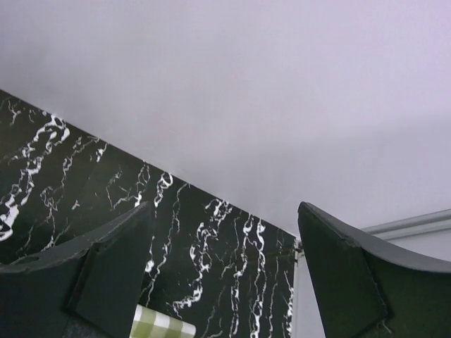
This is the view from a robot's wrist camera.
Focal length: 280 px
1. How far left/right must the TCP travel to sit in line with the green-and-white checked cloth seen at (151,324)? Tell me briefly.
About 119 millimeters to the left, I think.
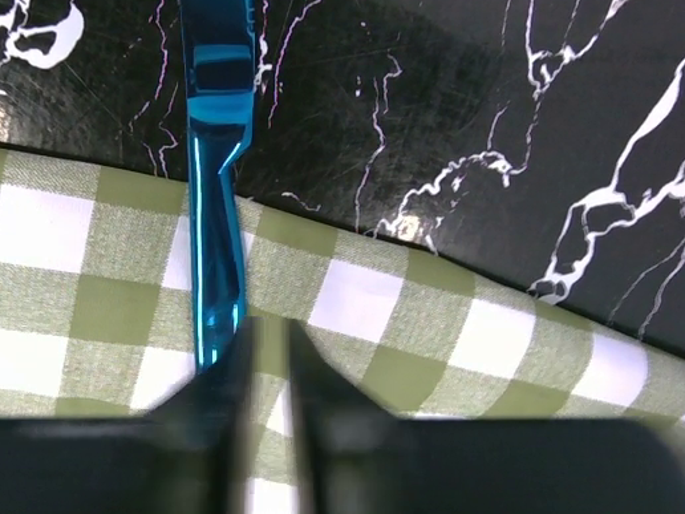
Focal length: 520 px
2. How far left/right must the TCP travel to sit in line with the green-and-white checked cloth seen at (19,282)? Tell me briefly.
About 76 millimeters to the left, I think.
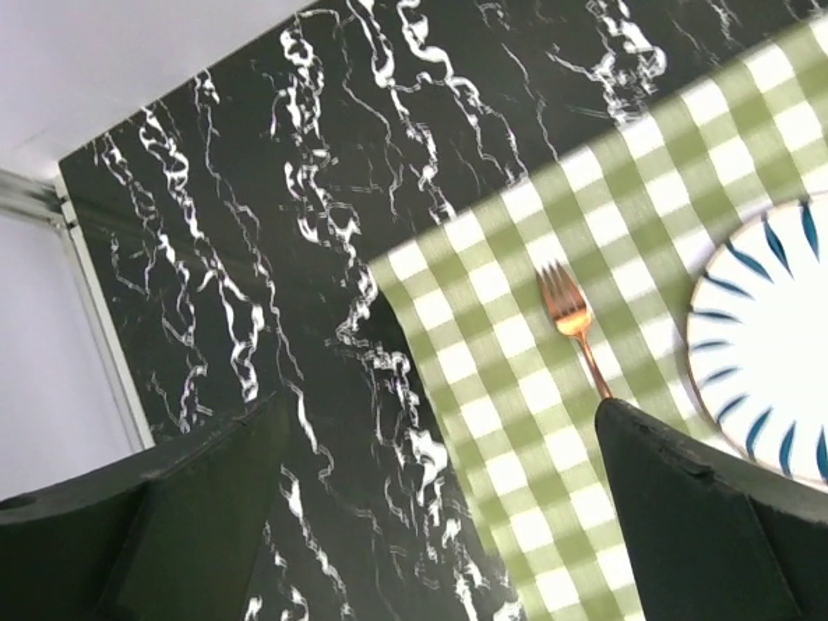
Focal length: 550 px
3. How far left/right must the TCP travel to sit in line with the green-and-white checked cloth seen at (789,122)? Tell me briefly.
About 250 millimeters to the right, I think.
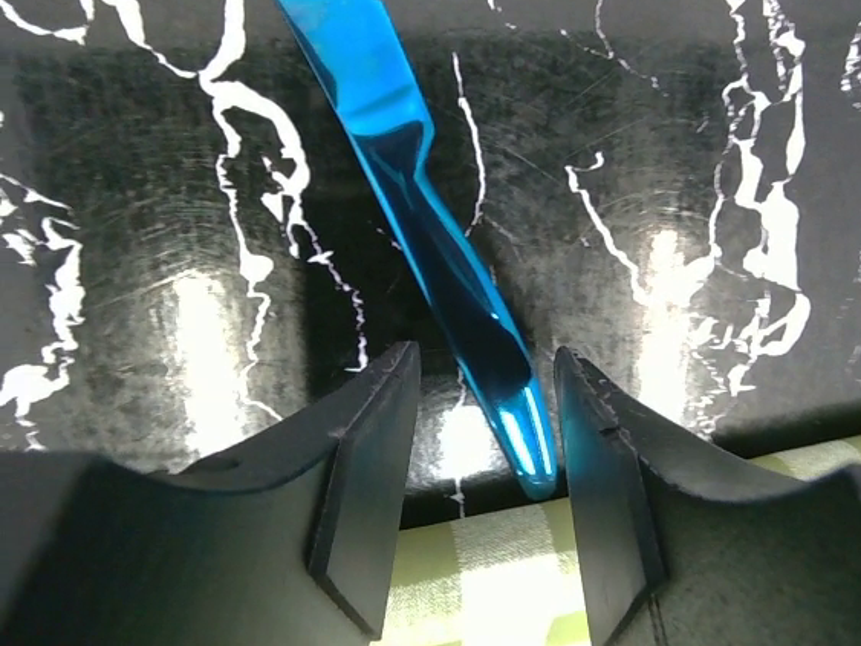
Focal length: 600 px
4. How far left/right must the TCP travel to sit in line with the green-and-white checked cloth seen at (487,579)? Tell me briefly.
About 1 millimeter to the right, I think.
